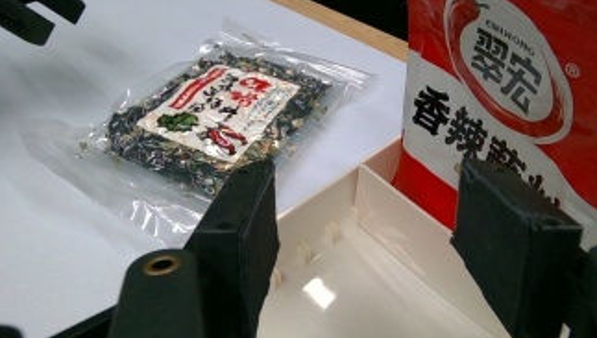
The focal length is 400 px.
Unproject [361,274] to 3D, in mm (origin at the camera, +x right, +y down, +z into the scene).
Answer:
(42, 69, 263)

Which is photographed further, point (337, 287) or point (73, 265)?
point (73, 265)

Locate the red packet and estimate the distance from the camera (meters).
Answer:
(540,78), 0.150 meters

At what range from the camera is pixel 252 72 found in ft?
1.360

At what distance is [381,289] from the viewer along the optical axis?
10.05 inches

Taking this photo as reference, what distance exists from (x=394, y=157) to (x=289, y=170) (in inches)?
3.56

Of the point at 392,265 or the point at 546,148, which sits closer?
the point at 546,148

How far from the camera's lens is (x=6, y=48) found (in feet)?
1.573

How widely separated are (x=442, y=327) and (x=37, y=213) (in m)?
0.294

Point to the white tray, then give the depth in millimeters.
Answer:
(348, 309), 247 millimeters

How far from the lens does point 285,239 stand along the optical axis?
247mm

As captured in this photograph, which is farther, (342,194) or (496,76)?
(342,194)

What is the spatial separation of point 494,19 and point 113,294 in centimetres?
26.5

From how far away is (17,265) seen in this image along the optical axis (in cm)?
28.2

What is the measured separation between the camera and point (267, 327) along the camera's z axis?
240 millimetres

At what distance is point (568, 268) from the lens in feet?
0.224

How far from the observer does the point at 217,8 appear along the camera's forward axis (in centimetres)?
55.7

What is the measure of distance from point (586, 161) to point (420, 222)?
103 mm

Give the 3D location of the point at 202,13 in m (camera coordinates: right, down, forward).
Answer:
(-0.128, -0.209, 0.547)
